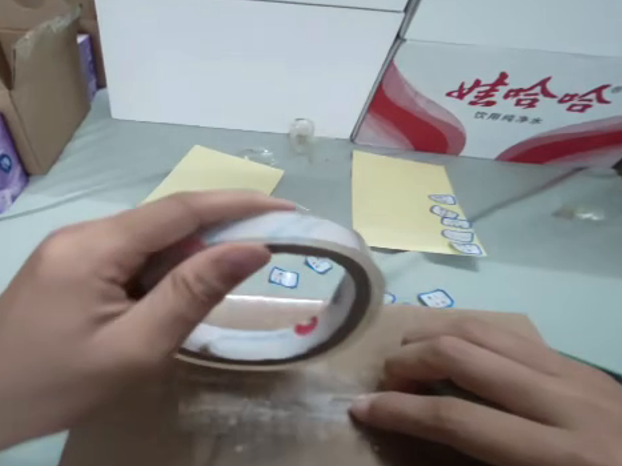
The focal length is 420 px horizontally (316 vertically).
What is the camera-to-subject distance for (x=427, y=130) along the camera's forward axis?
589mm

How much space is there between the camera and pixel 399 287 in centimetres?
42.7

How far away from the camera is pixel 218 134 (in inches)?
21.86

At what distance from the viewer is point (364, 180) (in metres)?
0.541

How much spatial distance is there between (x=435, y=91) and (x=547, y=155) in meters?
0.220

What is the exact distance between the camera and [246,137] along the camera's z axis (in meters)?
0.567

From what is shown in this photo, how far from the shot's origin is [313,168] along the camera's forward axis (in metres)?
0.528

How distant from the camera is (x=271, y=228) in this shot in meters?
0.135

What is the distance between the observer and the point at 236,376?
0.646ft

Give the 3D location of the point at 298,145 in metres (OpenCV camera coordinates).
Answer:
(-0.016, -0.154, 0.555)

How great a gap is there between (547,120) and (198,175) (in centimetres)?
43.9

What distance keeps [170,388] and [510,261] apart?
396 mm

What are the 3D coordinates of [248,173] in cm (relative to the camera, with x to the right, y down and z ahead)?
(-7.3, -9.2, 48.6)

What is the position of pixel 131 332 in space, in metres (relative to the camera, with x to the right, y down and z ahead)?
(-0.049, 0.035, 0.113)

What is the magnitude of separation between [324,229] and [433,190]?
1.433 ft

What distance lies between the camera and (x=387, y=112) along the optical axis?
556mm
